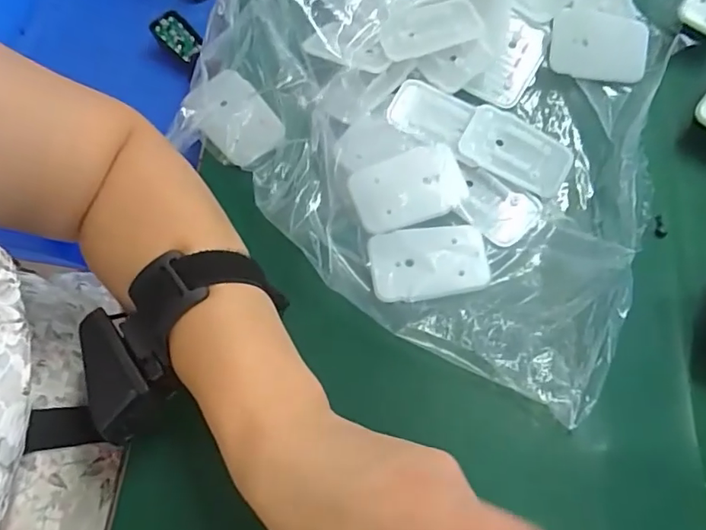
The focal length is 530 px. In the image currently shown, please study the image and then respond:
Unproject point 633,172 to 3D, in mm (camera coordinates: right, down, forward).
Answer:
(159, -53, 302)

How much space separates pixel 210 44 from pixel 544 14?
0.733ft

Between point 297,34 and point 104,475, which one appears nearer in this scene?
point 104,475

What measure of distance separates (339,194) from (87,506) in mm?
236

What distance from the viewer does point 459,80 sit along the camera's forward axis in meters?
0.354

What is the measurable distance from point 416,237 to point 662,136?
0.200m

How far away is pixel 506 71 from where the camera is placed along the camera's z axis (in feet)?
1.175

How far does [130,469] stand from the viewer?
0.279 metres

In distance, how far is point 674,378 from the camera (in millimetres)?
291

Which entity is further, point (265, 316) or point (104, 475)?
point (104, 475)

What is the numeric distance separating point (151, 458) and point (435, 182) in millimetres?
223

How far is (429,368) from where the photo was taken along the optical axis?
301 millimetres

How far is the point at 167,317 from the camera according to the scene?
0.249 meters

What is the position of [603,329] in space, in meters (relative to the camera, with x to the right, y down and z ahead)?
(0.132, 0.034, 0.279)

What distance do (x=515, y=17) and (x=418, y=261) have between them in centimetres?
18.9

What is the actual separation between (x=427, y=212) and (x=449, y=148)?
47 mm

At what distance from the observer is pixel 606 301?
0.280m

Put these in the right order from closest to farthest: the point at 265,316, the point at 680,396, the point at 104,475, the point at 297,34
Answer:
the point at 265,316
the point at 680,396
the point at 104,475
the point at 297,34

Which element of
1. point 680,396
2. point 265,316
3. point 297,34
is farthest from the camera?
point 297,34

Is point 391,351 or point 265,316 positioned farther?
point 391,351

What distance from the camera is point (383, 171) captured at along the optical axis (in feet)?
1.083

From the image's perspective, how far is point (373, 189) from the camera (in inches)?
12.88

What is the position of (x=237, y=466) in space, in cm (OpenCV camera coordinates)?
(-4.6, 8.0, 21.3)
